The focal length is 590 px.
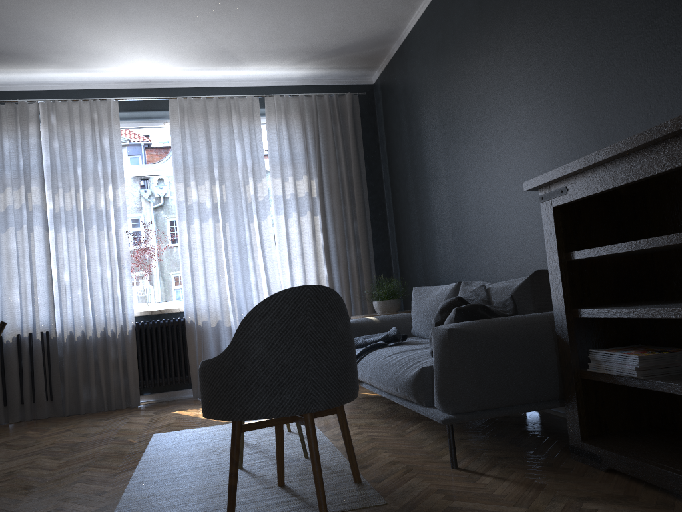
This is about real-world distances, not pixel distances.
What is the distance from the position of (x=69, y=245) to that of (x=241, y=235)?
149 centimetres

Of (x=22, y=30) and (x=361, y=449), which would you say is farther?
(x=22, y=30)

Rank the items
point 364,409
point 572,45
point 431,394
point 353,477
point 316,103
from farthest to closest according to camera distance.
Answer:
1. point 316,103
2. point 364,409
3. point 572,45
4. point 431,394
5. point 353,477

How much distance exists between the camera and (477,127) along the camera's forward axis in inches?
155

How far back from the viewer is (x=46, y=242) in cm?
515

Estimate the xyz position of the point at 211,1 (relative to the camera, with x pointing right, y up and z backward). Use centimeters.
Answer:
(-94, 192, -428)

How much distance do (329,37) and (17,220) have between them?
3128mm

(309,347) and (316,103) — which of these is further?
(316,103)

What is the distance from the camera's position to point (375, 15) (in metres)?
4.74

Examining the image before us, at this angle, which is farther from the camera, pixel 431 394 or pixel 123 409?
pixel 123 409

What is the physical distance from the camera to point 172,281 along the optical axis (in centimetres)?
574

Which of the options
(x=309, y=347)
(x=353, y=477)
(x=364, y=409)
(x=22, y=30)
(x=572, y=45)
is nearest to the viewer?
(x=309, y=347)

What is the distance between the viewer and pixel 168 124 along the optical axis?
5.82 meters

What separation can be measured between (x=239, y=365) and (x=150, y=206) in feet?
13.3

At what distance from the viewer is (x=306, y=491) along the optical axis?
235 cm

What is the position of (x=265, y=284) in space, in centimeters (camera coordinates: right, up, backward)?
(-71, -18, -552)

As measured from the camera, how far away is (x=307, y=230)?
5.63 m

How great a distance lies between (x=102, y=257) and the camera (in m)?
5.21

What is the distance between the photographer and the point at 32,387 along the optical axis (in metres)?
5.07

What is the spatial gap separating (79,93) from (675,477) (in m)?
5.51

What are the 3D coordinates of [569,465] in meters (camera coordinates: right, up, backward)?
(0.91, -0.80, -2.35)

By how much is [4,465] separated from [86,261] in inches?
86.4

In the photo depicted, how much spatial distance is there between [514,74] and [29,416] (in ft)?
15.2
